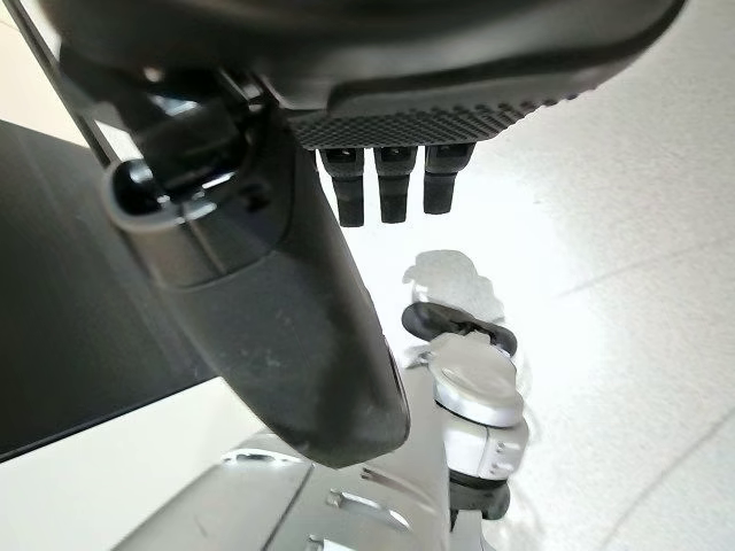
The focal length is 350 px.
Question: what's the real distance point <655, 216> to point <600, 425>
Answer: Between point <655, 216> and point <600, 425>, the distance is 35.1 cm.

Question: Depth of point <482, 302> from the viewer?
Answer: Point <482, 302> sits 60.2 cm from the camera.

Question: What is the depth value of point <184, 512>?
Answer: The depth at point <184, 512> is 10.1 cm.

Question: Next, the distance between point <440, 224> and point <184, 512>.
Answer: Going straight from point <440, 224> to point <184, 512> covers 56.7 cm.

